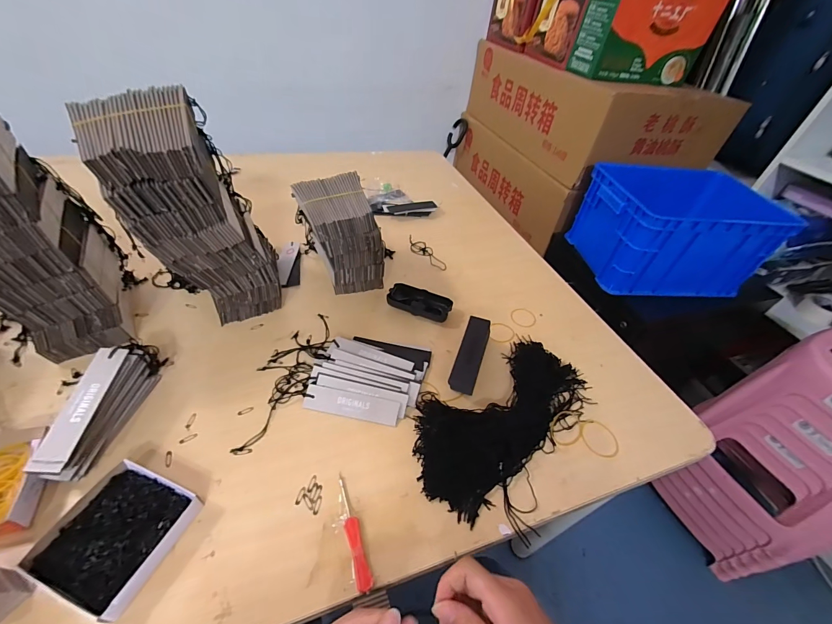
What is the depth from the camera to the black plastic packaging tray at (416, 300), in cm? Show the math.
Edges: (388, 290), (449, 312)
Actual size parallel to the image plane ≈ 11.3 cm
Size in pixels = sqrt((449 - 388)^2 + (312 - 290)^2) = 65 px
Focal length ≈ 350 px
Depth = focal length * actual size / size in pixels = 350 * 11.3 / 65 = 60.8 cm
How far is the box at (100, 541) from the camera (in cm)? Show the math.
Edges: (158, 474), (61, 599)
Actual size parallel to the image plane ≈ 15.2 cm
Size in pixels = sqrt((158 - 61)^2 + (599 - 474)^2) = 158 px
Depth = focal length * actual size / size in pixels = 350 * 15.2 / 158 = 33.7 cm
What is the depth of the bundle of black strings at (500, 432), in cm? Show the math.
Edges: (541, 342), (458, 523)
Actual size parallel to the image plane ≈ 27.0 cm
Size in pixels = sqrt((541 - 458)^2 + (523 - 342)^2) = 199 px
Depth = focal length * actual size / size in pixels = 350 * 27.0 / 199 = 47.5 cm
